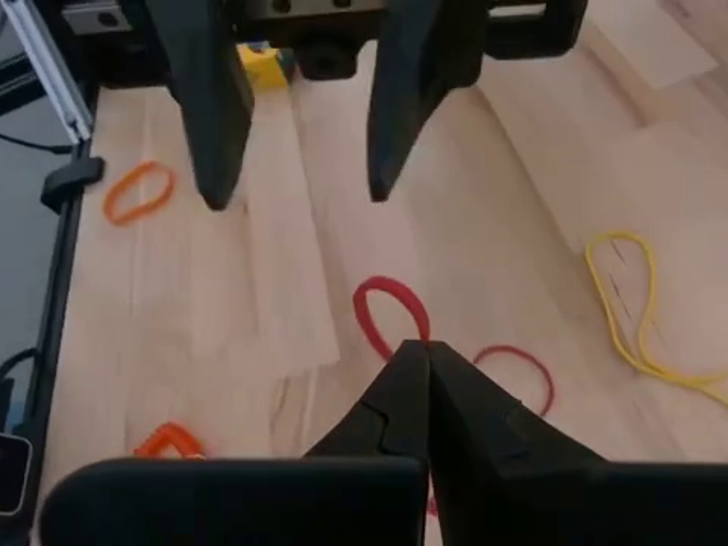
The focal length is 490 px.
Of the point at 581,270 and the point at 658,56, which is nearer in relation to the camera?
the point at 581,270

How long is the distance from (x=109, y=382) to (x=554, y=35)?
0.312 metres

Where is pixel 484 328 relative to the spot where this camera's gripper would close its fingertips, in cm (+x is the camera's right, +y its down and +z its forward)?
(4.9, 1.0, 14.9)

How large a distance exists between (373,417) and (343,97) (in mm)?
357

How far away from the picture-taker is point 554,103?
0.320 metres

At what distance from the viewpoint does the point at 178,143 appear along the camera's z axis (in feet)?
1.396

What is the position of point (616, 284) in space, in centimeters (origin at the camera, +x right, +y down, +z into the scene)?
(13.0, 0.6, 24.6)

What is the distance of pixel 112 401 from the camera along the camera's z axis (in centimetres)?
30.9

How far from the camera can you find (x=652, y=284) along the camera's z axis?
24.0 cm

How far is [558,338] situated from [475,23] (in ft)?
0.511

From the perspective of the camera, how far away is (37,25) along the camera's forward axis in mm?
457

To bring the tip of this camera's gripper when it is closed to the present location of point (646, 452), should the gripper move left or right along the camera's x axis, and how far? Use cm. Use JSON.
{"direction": "right", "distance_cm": 10.7}

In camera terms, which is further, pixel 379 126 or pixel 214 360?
pixel 214 360

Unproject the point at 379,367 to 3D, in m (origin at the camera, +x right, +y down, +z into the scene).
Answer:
(0.009, 0.051, 0.265)

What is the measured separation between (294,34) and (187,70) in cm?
5.8

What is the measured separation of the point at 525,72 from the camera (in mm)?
342

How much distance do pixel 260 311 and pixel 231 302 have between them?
0.94 inches

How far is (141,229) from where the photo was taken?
15.04 inches

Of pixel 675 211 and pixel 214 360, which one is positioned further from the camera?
pixel 214 360

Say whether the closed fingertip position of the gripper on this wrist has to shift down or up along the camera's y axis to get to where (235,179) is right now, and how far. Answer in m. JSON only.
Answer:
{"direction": "up", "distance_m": 0.046}

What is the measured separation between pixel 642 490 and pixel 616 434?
210 millimetres

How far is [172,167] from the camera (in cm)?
41.0

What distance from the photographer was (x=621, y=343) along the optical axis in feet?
0.758

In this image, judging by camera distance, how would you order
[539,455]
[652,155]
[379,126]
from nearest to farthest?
[539,455]
[379,126]
[652,155]

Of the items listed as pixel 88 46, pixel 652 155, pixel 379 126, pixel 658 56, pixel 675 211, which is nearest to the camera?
pixel 379 126

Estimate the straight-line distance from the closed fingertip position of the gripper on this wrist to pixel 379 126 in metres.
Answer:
0.060

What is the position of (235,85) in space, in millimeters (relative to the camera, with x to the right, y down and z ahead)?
(-41, -60, 160)
